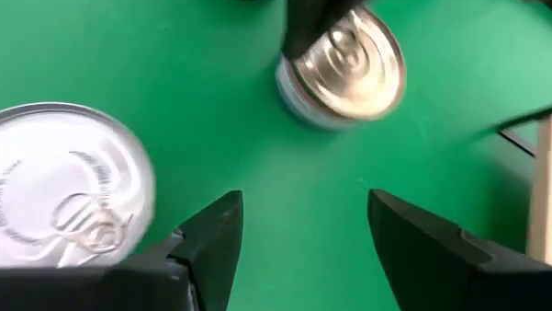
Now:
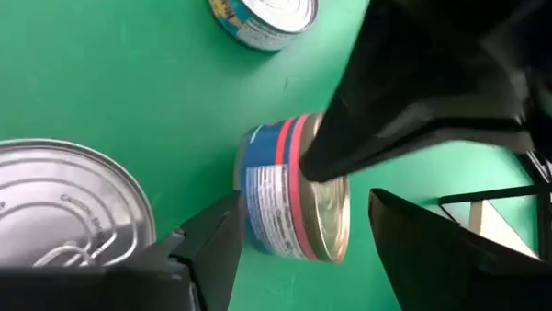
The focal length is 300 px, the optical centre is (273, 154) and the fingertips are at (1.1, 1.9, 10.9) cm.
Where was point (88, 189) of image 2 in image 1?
[93, 145]
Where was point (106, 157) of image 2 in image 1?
[109, 117]
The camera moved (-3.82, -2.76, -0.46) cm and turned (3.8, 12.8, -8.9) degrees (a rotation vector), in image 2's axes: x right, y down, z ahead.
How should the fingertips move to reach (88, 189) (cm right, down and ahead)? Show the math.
In image 1: (93, 145)
Lens distortion: small
Corrected for the turn = (93, 145) rotated by (-3.8, -12.8, 8.9) degrees = (-10, 126)
Shift in x = -10 - 88 = -98 px
Pixels from centre = -10 - 273 = -283 px
Depth = (focal length * move right - pixels from centre * move ahead) / shift = (300 * (-3.82) - (-283) * (-0.46)) / (-98) = (-1146 - 130.18) / (-98) = -1276.18 / (-98) = 13.0 cm
Right of the camera = (x - centre x) * depth / focal length = (88 - 273) * 13.0 / 300 = -8.0 cm
Down from the camera = (y - centre y) * depth / focal length = (189 - 154) * 13.0 / 300 = 1.5 cm
From the fingertips = (right, down, depth) - fingertips = (-8.0, 1.5, 13.0) - (1.1, 1.9, 10.9) = (-9.1, -0.4, 2.1) cm
Between the fingers? no
